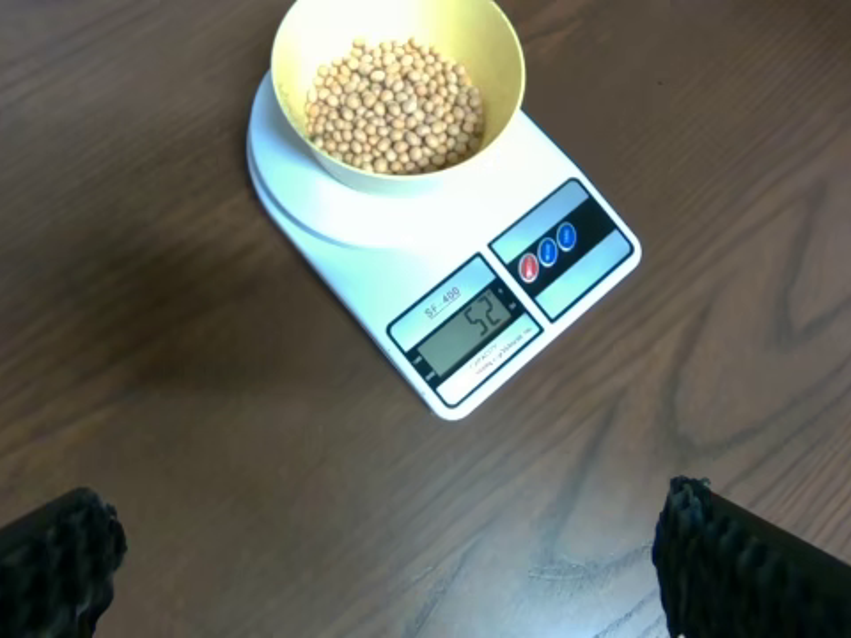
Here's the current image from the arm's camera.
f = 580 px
Straight-line range from the fingertips to the display seen at (476, 325): 8.6in.
Distance from the fingertips to the white scale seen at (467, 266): 8.9in.
